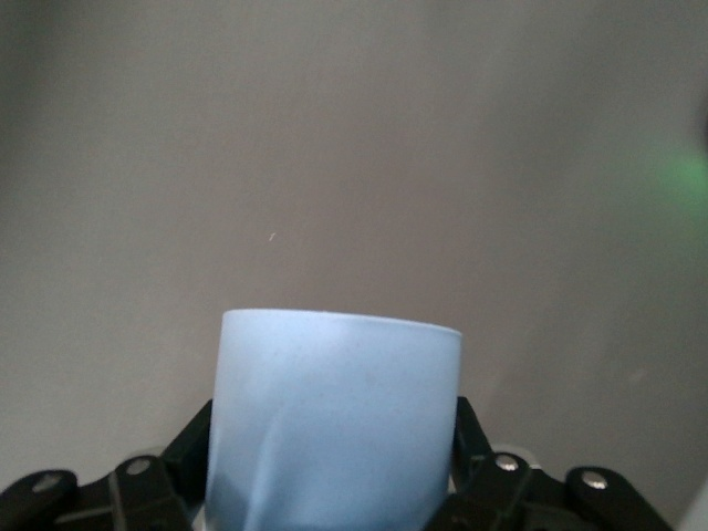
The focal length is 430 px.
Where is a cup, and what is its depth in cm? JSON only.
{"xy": [333, 414], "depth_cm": 11.1}
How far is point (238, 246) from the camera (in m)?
0.517
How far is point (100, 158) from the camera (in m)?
0.489
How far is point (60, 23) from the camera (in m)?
0.462
